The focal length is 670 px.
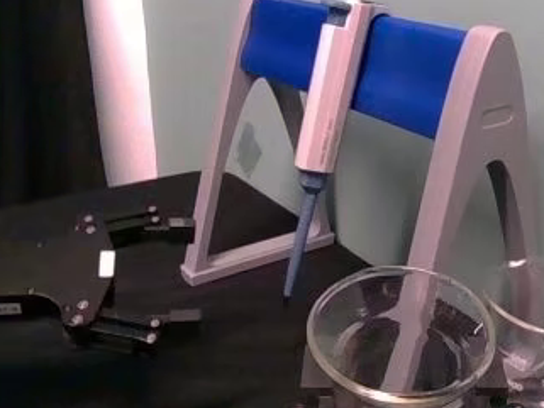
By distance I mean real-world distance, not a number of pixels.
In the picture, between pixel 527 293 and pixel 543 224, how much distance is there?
2.49 inches

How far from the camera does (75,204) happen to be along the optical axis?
0.82 metres

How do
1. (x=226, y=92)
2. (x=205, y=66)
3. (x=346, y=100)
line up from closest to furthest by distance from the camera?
1. (x=346, y=100)
2. (x=226, y=92)
3. (x=205, y=66)

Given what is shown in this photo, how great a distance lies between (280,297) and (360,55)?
268 millimetres

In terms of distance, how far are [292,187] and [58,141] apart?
46.2 centimetres

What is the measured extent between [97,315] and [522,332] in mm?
244

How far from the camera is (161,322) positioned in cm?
41.2

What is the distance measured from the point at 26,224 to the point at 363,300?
0.68 meters

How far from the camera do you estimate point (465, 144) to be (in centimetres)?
37.5

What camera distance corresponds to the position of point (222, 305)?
61.8 cm

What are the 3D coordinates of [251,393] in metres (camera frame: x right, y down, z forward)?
(-0.013, 0.138, 0.508)

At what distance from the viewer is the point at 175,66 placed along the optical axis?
103.7 cm

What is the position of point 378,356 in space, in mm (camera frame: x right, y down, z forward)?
(27, 37, 166)

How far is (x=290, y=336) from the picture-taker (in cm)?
57.3

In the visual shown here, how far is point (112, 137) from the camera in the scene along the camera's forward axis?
1.14 m

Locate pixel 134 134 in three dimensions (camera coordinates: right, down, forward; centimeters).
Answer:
(-22.4, -11.8, 114.9)

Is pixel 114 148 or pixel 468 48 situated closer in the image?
pixel 468 48

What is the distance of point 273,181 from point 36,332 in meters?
0.35

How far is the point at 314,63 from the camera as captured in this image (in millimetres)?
506

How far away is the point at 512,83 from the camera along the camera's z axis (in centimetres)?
37.8

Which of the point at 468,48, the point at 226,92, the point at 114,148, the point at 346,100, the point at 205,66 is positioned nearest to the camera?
the point at 468,48

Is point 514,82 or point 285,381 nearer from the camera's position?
point 514,82

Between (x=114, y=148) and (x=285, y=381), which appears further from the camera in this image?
(x=114, y=148)
